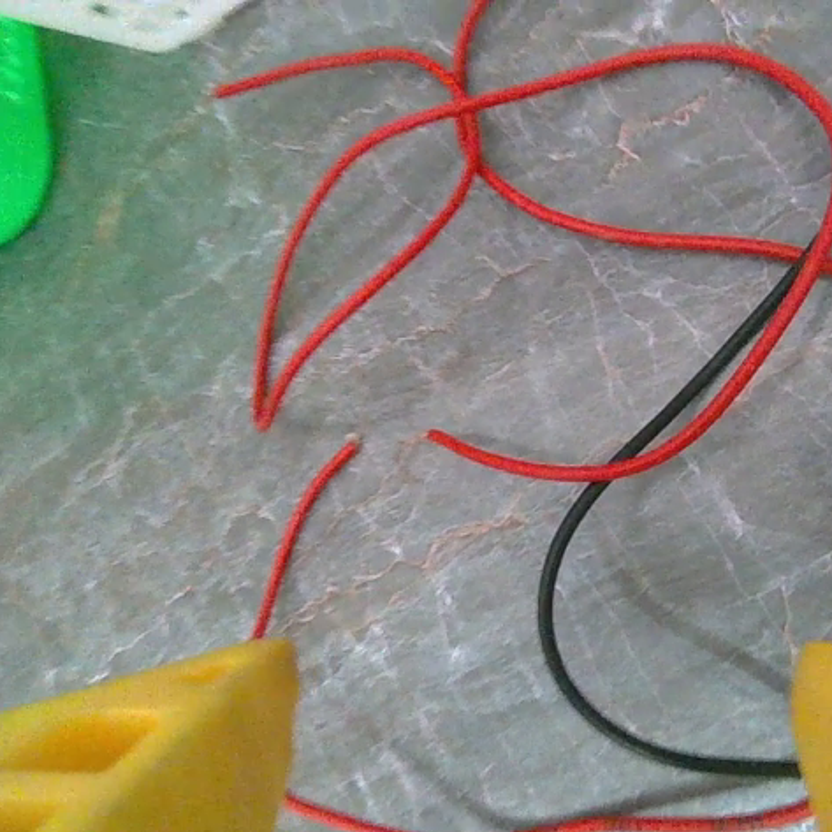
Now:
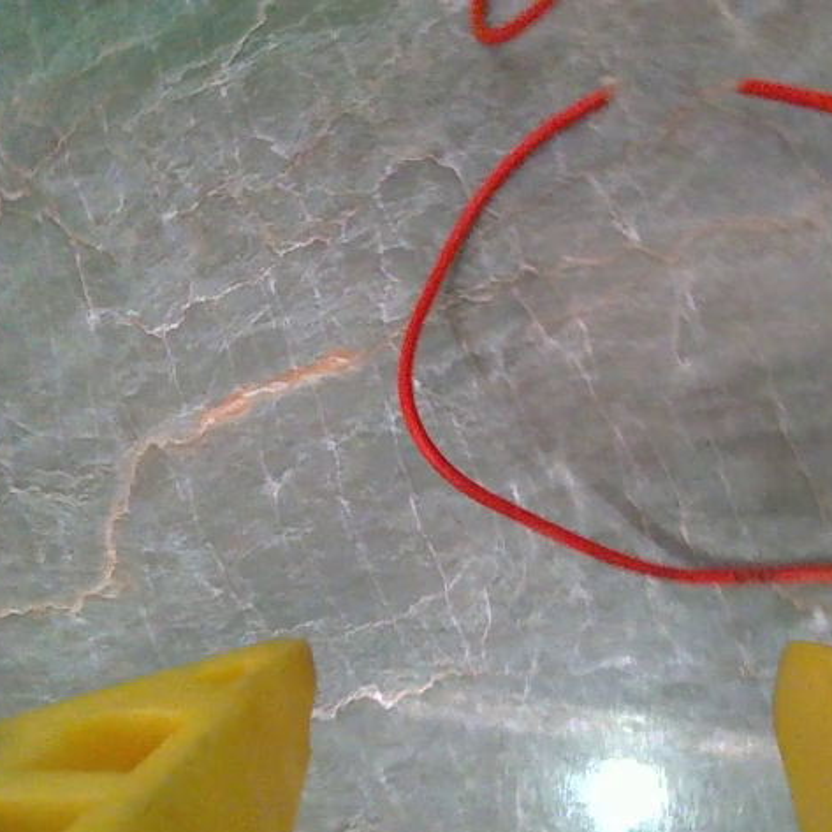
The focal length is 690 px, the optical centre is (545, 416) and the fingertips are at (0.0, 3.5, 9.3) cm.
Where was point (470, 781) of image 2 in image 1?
out of view
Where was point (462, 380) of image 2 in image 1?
[306, 690]
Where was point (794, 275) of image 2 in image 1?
[514, 565]
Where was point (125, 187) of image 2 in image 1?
[59, 567]
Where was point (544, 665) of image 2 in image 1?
out of view
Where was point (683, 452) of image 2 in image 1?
[472, 728]
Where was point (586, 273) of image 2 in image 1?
[372, 587]
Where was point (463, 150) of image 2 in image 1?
[272, 502]
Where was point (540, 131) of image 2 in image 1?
[319, 478]
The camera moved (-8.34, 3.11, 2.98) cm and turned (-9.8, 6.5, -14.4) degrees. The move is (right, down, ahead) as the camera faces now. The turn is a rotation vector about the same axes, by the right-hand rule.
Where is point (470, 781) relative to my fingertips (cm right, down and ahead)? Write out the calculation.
Match in image 1: out of view, so can't triangulate
Depth by eye ≈ 16.5 cm
Right of the camera = (x - centre x) · depth / focal length = (470 - 545) · 16.5 / 690 = -1.8 cm
Down from the camera = (y - centre y) · depth / focal length = (781 - 416) · 16.5 / 690 = 8.7 cm
Offset = (right, down, depth) - fingertips = (-1.8, 8.7, 16.5) - (0.0, 3.5, 9.3) = (-1.8, 5.2, 7.2) cm
Between the fingers? no
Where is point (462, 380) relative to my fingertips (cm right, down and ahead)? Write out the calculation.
Match in image 1: (306, 690)
Lens distortion: small
Corrected for the turn = (306, 690) rotated by (9.8, -6.5, 14.4) degrees = (180, 495)
Disparity in x = 180 - 462 = -282 px
Pixels from centre = 180 - 545 = -365 px
Depth = (focal length · move right - pixels from centre · move ahead) / disparity = (690 · (-8.34) - (-365) · 2.98) / (-282) = (-5754.6 - (-1087.7)) / (-282) = -4666.9 / (-282) = 16.5 cm
Right of the camera = (x - centre x) · depth / focal length = (462 - 545) · 16.5 / 690 = -2.0 cm
Down from the camera = (y - centre y) · depth / focal length = (380 - 416) · 16.5 / 690 = -0.9 cm
Offset = (right, down, depth) - fingertips = (-2.0, -0.9, 16.5) - (0.0, 3.5, 9.3) = (-2.0, -4.4, 7.2) cm
Between the fingers? no
